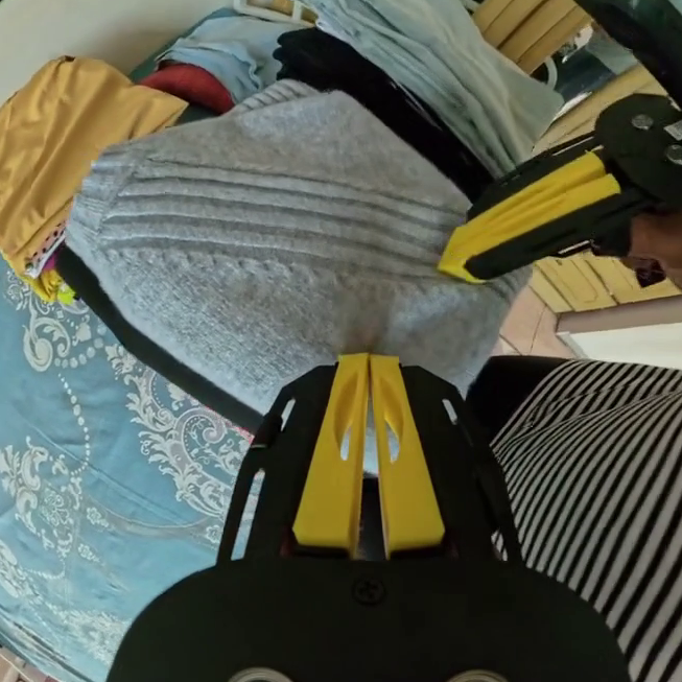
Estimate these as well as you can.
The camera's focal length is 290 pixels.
**Question:** Depth of the point at (130, 498) from the viewer?
**Answer:** approximately 51.2 cm

**Question:** Tell me if the point at (183, 445) is beyond 110 cm from the camera.
**Answer:** no

**Question:** Distance, the point at (117, 370) to the point at (171, 562)?
**Answer:** approximately 49.1 cm

